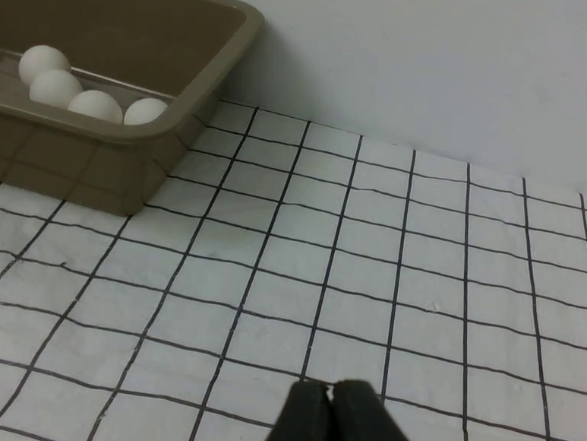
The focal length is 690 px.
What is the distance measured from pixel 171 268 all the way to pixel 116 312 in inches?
2.02

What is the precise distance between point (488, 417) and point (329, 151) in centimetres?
27.2

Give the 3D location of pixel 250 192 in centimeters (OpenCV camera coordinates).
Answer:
(-3.3, -2.1, 52.5)

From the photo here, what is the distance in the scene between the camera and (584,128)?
552 millimetres

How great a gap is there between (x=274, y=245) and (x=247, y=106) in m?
0.186

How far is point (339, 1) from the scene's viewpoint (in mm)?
547

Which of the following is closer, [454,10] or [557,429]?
[557,429]

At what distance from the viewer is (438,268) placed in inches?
19.19

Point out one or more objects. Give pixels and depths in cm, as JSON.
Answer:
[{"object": "box", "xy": [34, 150], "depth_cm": 45.2}]

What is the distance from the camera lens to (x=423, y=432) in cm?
37.7

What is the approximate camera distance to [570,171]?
0.578 meters

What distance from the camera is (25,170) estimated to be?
1.549 feet

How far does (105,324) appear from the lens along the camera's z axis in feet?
1.330

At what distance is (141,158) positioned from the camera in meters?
0.438

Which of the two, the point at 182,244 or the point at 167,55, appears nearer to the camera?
the point at 182,244

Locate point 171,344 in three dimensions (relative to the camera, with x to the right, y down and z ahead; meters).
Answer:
(-0.071, 0.072, 0.401)

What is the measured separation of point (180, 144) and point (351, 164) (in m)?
0.146

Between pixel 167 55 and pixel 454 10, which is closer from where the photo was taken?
pixel 454 10
